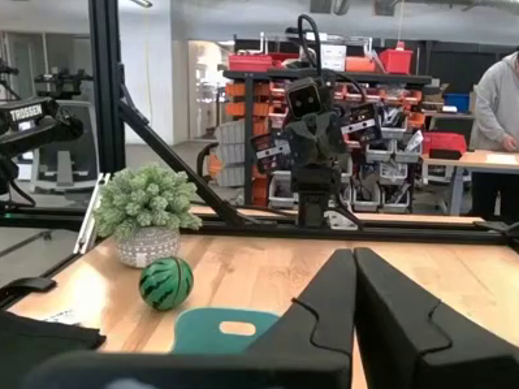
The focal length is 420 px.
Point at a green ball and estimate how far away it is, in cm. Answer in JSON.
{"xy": [165, 284], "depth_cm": 48.9}
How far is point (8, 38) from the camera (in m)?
4.717
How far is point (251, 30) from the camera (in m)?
5.036
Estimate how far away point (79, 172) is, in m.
3.136
